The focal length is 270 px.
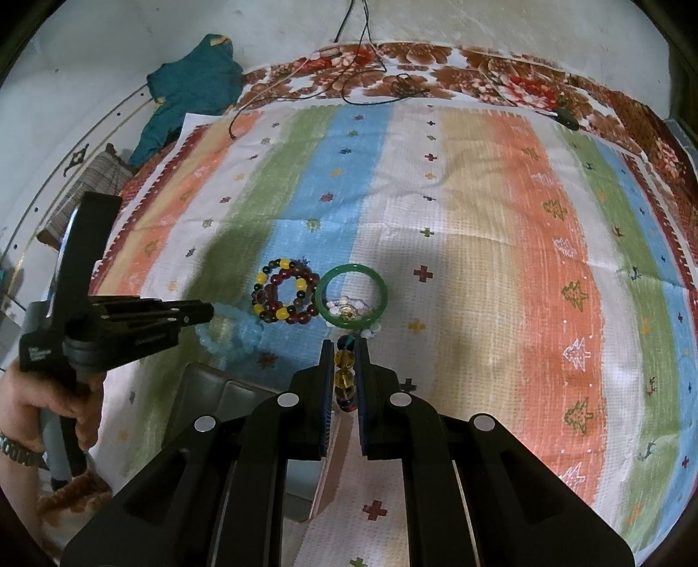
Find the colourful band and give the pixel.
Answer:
[344,371]

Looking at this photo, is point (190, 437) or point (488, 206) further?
point (488, 206)

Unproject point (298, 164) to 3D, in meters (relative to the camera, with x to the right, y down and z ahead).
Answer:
(-0.087, -0.208, 0.423)

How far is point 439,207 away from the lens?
1.029 ft

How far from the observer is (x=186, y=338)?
0.28m

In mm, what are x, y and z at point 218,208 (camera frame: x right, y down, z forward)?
(-219, -129, 402)

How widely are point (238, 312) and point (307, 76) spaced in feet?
2.51

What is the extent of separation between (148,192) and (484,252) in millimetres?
748

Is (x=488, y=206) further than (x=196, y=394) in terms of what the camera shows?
Yes

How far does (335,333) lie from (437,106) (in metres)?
0.53

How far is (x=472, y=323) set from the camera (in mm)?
240

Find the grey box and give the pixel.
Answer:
[204,392]

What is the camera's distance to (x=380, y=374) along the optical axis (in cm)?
9.8

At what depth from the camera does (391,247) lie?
0.980ft

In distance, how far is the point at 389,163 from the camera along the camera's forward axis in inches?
15.00

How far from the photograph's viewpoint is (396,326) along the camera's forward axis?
0.25 m

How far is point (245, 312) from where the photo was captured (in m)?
0.29

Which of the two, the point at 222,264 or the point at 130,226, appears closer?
the point at 222,264

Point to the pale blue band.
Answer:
(230, 338)

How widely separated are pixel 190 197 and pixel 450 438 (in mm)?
554

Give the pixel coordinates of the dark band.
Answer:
(284, 297)

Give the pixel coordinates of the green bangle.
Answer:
(351, 299)
